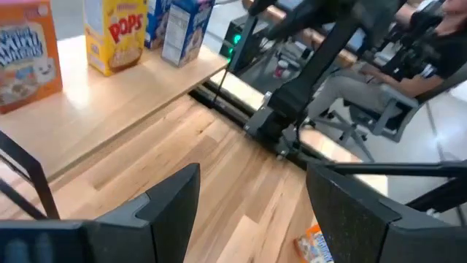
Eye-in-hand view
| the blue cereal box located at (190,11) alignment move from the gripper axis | left: 8 cm / up: 11 cm |
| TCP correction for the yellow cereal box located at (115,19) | left: 17 cm / up: 9 cm |
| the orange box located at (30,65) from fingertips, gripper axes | left: 23 cm / up: 4 cm / forward: 16 cm |
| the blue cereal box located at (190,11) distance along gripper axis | 31 cm |
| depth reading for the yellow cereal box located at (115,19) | 31 cm |
